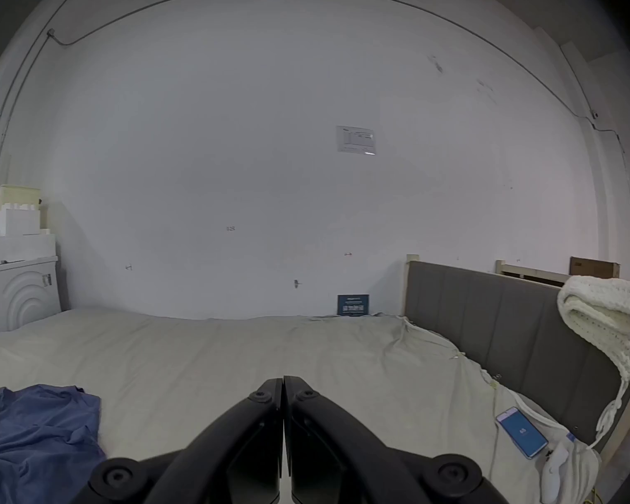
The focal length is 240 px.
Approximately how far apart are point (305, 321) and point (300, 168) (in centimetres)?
77.4

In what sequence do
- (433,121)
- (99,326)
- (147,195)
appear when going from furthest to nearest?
1. (433,121)
2. (147,195)
3. (99,326)

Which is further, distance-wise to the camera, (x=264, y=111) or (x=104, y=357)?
(x=264, y=111)

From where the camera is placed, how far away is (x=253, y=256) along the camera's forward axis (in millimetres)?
1172

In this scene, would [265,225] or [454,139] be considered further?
[454,139]

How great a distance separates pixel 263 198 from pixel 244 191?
10.2 cm

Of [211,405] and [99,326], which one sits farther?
[99,326]

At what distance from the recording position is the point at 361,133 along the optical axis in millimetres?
1235

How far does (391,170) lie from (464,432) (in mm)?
1249

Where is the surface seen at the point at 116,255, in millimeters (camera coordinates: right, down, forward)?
(-1158, -10, 1056)

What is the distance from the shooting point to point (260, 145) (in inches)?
45.67

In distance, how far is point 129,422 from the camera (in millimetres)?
301

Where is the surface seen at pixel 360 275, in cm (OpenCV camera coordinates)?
(24.7, 12.1, 125.2)

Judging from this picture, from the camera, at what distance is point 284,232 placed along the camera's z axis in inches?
46.93

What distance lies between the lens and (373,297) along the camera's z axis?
126.4cm

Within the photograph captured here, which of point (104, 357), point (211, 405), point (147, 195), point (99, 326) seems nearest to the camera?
point (211, 405)

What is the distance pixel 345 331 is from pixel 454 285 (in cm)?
48.5

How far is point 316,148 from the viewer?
3.947ft

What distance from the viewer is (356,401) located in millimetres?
492

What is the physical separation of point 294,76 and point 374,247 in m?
1.110

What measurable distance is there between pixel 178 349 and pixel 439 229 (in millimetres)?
1471

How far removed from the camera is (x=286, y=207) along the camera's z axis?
119.0cm

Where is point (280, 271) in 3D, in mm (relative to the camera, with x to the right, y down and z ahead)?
(-177, 97, 1192)
